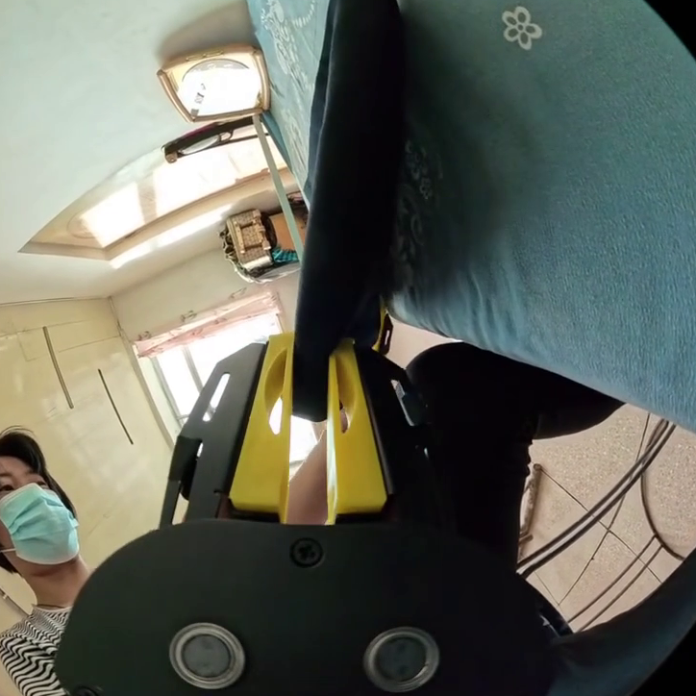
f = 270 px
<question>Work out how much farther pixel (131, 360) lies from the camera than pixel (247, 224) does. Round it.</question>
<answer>1.1 m</answer>
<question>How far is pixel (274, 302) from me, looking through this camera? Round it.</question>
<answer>4.2 m</answer>
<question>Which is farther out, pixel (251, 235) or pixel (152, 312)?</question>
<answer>pixel (152, 312)</answer>
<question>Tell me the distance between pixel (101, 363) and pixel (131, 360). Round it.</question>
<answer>0.8 m</answer>
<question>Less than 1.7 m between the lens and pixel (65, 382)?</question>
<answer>no</answer>
